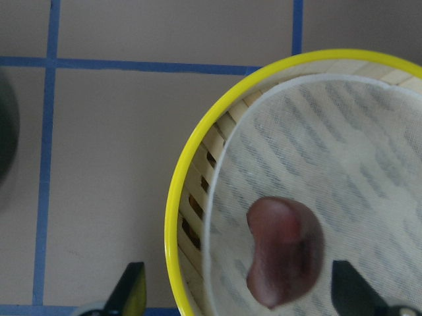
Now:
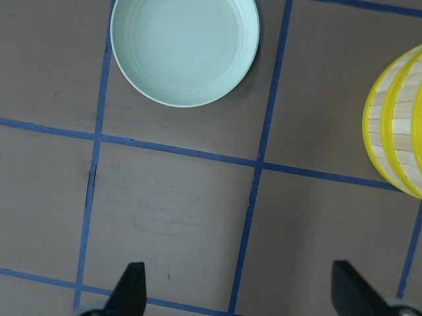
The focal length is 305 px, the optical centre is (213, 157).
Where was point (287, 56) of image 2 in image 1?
[55, 146]
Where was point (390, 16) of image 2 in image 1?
[189, 78]
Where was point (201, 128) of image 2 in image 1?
out of view
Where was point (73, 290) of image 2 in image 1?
out of view
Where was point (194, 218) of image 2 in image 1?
out of view
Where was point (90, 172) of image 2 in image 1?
out of view
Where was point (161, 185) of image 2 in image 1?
out of view
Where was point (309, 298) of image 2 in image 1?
out of view
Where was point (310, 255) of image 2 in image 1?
out of view
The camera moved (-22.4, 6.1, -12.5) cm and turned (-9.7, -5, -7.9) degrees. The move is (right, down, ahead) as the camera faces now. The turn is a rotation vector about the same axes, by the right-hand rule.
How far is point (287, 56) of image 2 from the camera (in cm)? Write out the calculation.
Match in image 1: (55, 146)
Lens distortion: small
Corrected for the turn = (55, 146) rotated by (9.7, 5, 7.9) degrees = (90, 75)
Shift in x = 90 − 287 = -197 px
Pixels from centre = 90 − 213 = -123 px
Depth = (focal length × move right − pixels from centre × move ahead) / shift = (305 × (-22.4) − (-123) × (-12.5)) / (-197) = (-6832 − 1537.5) / (-197) = -8369.5 / (-197) = 42.5 cm
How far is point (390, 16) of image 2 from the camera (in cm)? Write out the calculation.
Match in image 1: (189, 78)
Lens distortion: small
Corrected for the turn = (189, 78) rotated by (9.7, 5, 7.9) degrees = (230, 19)
Shift in x = 230 − 390 = -160 px
Pixels from centre = 230 − 213 = 17 px
Depth = (focal length × move right − pixels from centre × move ahead) / shift = (305 × (-22.4) − 17 × (-12.5)) / (-160) = (-6832 − (-212.5)) / (-160) = -6619.5 / (-160) = 41.4 cm
